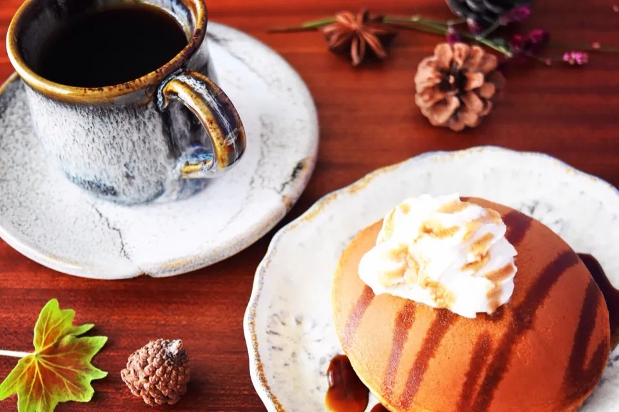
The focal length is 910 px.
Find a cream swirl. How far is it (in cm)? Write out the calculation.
Location: (443, 256)
Edges: (372, 248), (515, 266)
Apparent size = sqrt((515 - 372)^2 + (266 - 248)^2) = 144 px
True size: about 4.4 cm
Depth = focal length * true size / apparent size = 910 * 4.4 / 144 = 27.8 cm
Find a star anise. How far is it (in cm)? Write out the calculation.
Location: (359, 35)
Edges: (320, 29), (393, 39)
Apparent size = sqrt((393 - 320)^2 + (39 - 29)^2) = 74 px
True size: about 3.1 cm
Depth = focal length * true size / apparent size = 910 * 3.1 / 74 = 38.1 cm
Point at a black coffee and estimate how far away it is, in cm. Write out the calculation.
Location: (111, 46)
Edges: (37, 65), (182, 29)
Apparent size = sqrt((182 - 37)^2 + (65 - 29)^2) = 149 px
True size: about 5.2 cm
Depth = focal length * true size / apparent size = 910 * 5.2 / 149 = 31.8 cm
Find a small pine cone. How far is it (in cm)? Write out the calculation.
Location: (457, 85)
Edges: (424, 115), (492, 54)
Apparent size = sqrt((492 - 424)^2 + (115 - 54)^2) = 91 px
True size: about 3.6 cm
Depth = focal length * true size / apparent size = 910 * 3.6 / 91 = 36.0 cm
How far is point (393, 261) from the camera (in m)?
0.28
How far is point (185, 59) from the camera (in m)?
0.29
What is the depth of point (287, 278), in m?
0.31
